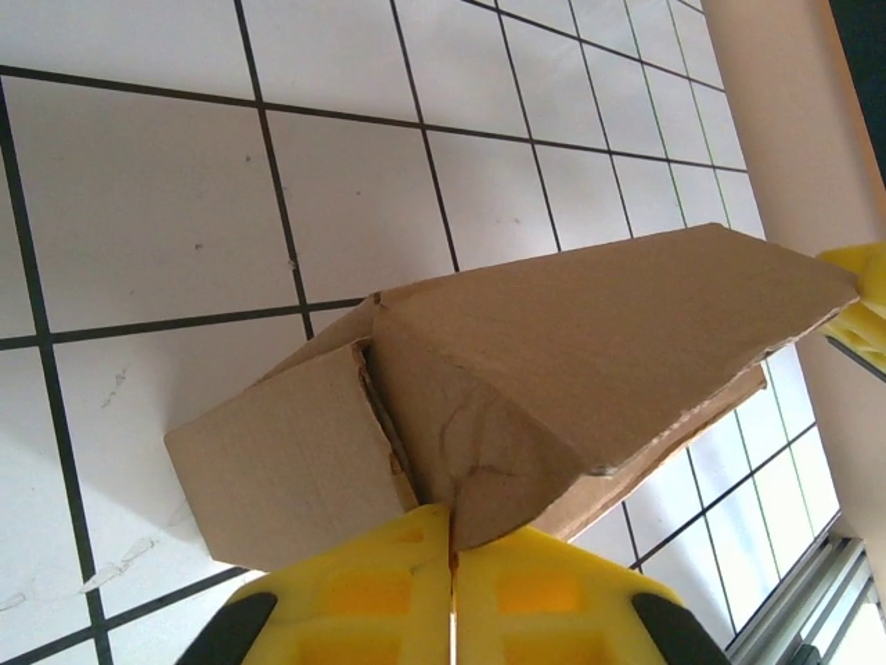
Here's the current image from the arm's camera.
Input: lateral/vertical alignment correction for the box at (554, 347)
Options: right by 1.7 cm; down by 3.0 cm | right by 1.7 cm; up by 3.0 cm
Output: right by 1.7 cm; up by 3.0 cm
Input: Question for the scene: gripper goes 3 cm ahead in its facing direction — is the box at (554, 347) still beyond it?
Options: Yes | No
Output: No
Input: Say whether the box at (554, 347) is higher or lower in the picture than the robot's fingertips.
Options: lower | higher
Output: higher
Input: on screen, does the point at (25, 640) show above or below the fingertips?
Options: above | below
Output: below
